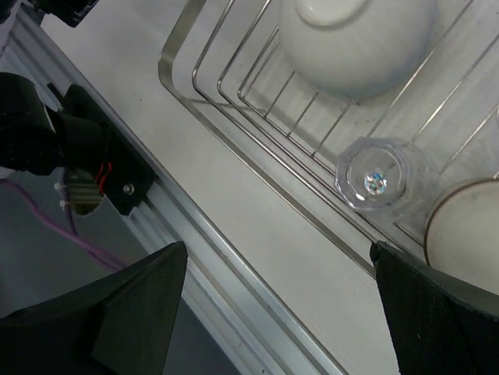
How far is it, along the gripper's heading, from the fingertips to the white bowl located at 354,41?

about 13.8 cm

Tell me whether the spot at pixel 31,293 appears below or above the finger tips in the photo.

below

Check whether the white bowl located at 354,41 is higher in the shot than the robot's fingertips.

yes

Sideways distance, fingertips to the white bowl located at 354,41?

5.0 cm to the right

